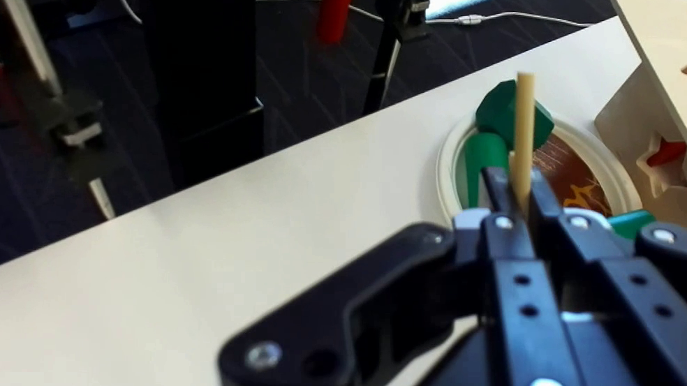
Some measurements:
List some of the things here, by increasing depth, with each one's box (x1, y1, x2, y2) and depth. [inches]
1. green block: [464, 133, 509, 208]; 13.5 in
2. green block: [475, 80, 554, 149]; 13.9 in
3. white round bowl: [436, 112, 642, 221]; 14.5 in

